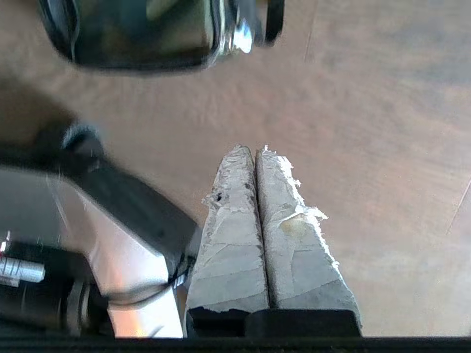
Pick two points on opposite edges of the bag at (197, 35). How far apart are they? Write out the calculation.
Actual span ≈ 32.0 cm
Opposite edges: (48, 35), (278, 35)
Span in pixels = 278 - 48 = 230 px
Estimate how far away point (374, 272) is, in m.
0.619
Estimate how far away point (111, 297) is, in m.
0.399
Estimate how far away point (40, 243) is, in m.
0.383
